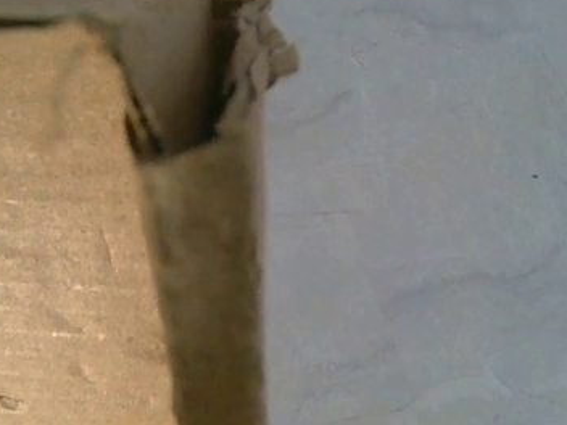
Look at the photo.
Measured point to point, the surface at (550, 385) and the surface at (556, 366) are 1.5cm apart.
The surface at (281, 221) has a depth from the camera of 34.3cm.
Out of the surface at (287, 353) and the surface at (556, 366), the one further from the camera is the surface at (556, 366).
